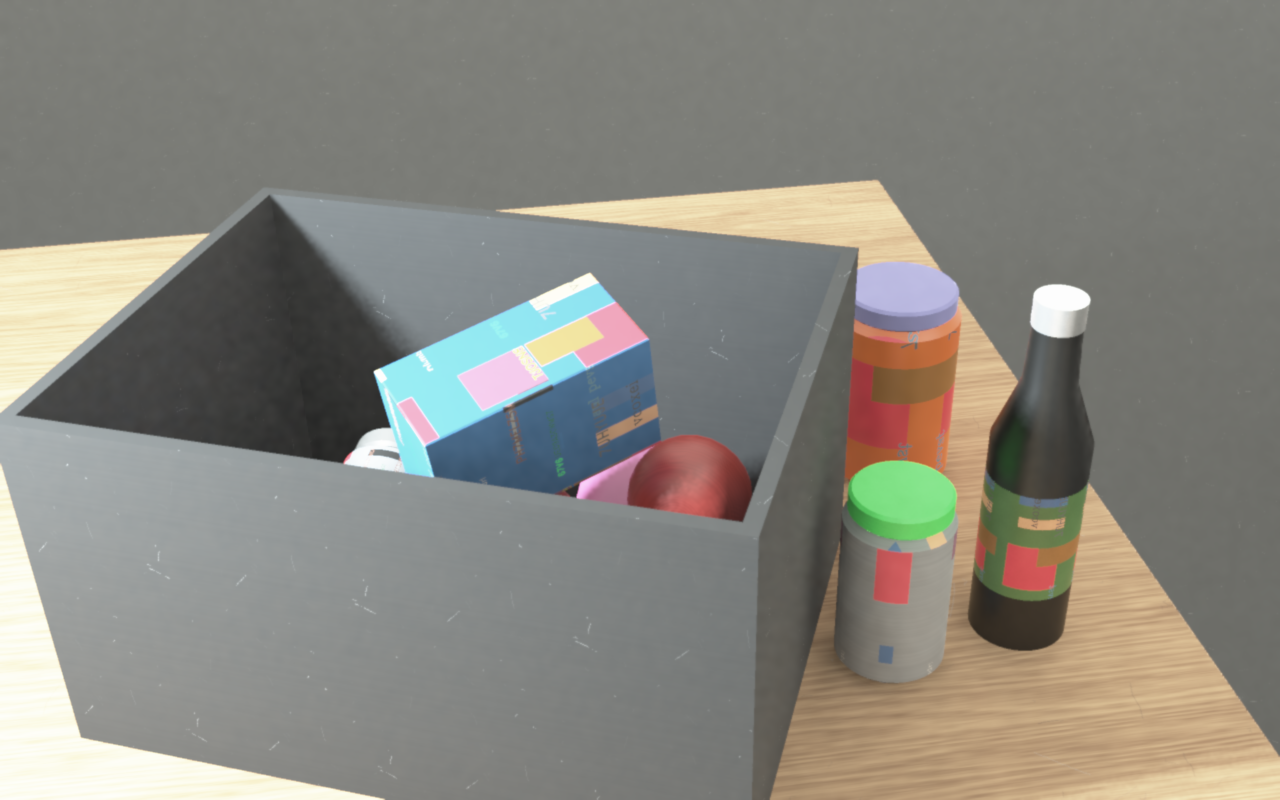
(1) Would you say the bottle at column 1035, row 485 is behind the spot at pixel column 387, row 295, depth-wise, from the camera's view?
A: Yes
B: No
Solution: B: No
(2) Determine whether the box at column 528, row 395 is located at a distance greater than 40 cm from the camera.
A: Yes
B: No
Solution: A: Yes
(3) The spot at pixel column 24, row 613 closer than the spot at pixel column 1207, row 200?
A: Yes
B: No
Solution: A: Yes
